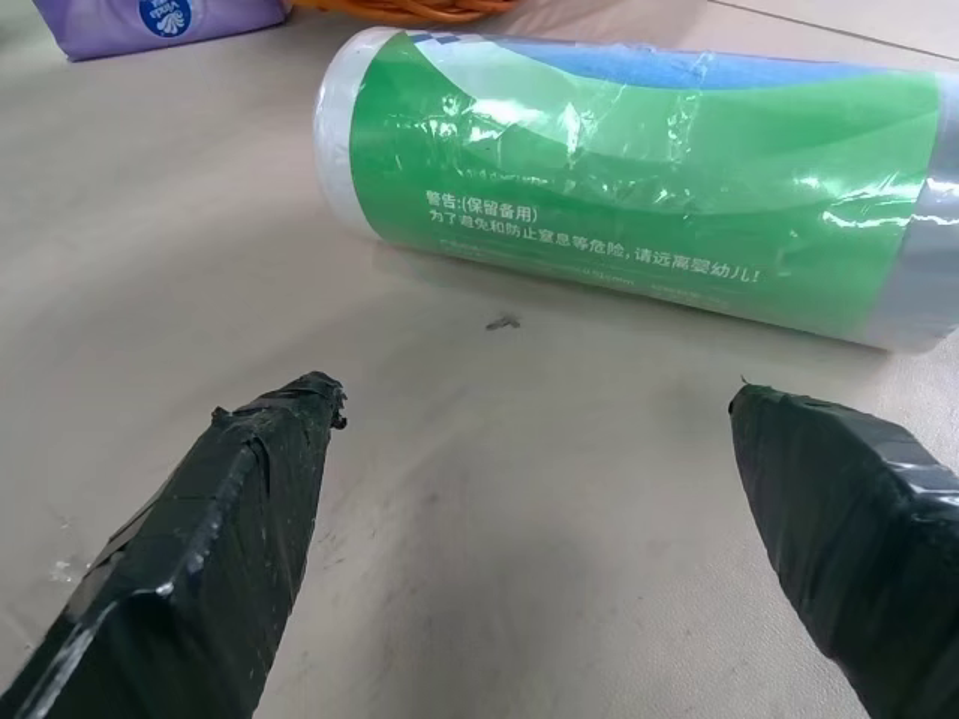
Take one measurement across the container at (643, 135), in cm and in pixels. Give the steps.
Actual size ≈ 5.5 cm
Edge pixels: (630, 292), (651, 49)
Size in pixels = √((651 − 630)² + (292 − 49)²) = 244 px
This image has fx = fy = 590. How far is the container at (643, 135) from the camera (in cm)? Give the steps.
Depth = focal length × actual size / size in pixels = 590 × 5.5 / 244 = 13.3 cm
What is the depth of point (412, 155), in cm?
14.4
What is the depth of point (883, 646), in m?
0.07
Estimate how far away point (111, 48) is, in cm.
29.6
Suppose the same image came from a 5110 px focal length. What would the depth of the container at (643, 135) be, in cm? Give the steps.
Depth = focal length × actual size / size in pixels = 5110 × 5.5 / 244 = 115.2 cm
